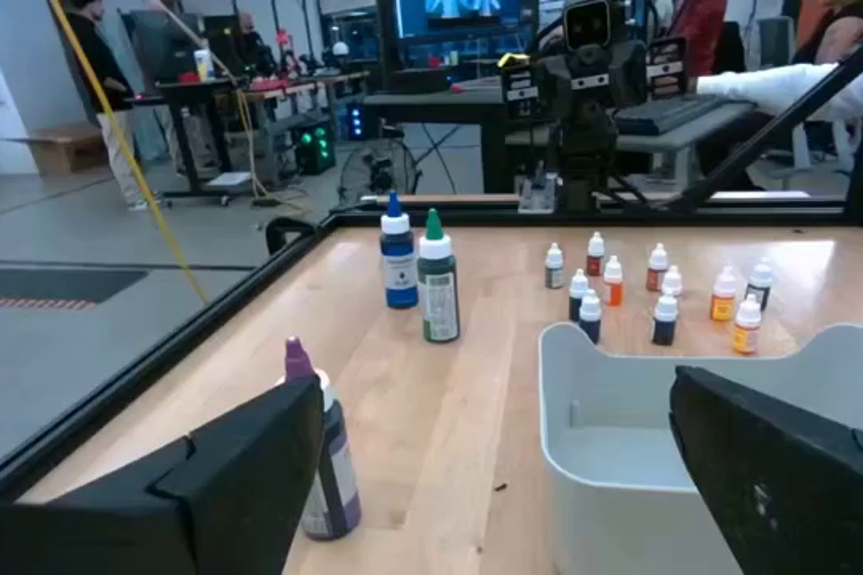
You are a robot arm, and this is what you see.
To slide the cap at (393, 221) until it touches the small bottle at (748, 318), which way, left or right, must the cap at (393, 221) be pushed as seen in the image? Right.
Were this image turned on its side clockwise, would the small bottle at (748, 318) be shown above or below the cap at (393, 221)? Below.
